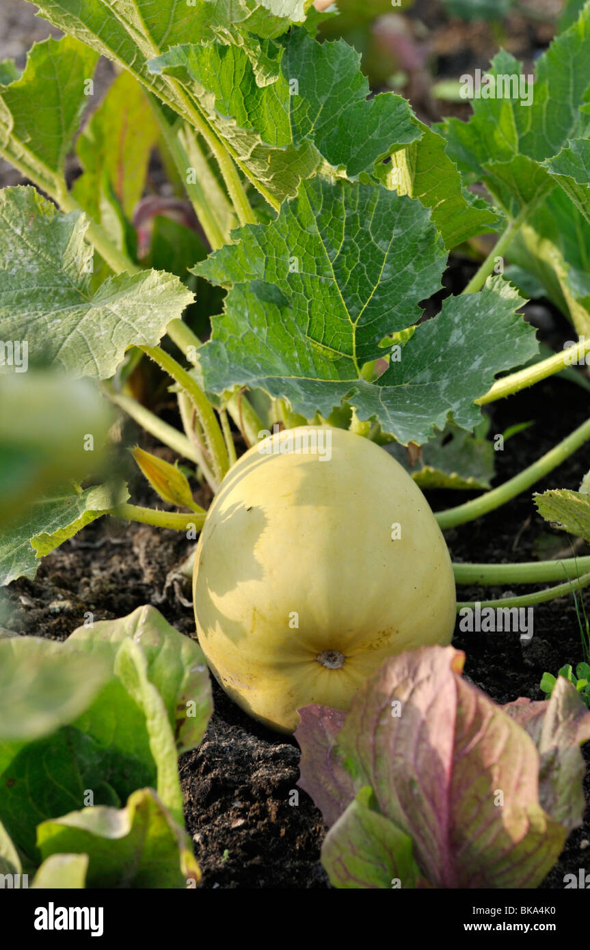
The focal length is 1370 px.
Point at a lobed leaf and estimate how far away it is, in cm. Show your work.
Location: (353, 308)
Endpoints: (199, 265), (524, 359)
Size in the image = √((524 - 199)² + (359 - 265)²) = 338 px
Real size ≈ 23.3 cm
Depth = focal length · real size / size in the image = 1370 · 23.3 / 338 = 94.4 cm
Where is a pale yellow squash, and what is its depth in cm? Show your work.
Location: (316, 572)
Endpoints: (262, 720), (368, 441)
Size in the image = √((368 - 262)² + (720 - 441)²) = 298 px
Real size ≈ 20.1 cm
Depth = focal length · real size / size in the image = 1370 · 20.1 / 298 = 92.4 cm
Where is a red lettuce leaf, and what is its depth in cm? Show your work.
Location: (323, 761)
Endpoints: (314, 704), (333, 823)
Size in the image = √((333 - 314)² + (823 - 704)²) = 121 px
Real size ≈ 7.5 cm
Depth = focal length · real size / size in the image = 1370 · 7.5 / 121 = 84.9 cm
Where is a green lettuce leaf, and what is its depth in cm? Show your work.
Location: (122, 844)
Endpoints: (37, 830), (193, 857)
Size in the image = √((193 - 37)² + (857 - 830)²) = 158 px
Real size ≈ 8.7 cm
Depth = focal length · real size / size in the image = 1370 · 8.7 / 158 = 75.4 cm
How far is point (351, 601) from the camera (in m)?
0.892
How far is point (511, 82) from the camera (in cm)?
117.0
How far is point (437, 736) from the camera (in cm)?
77.8
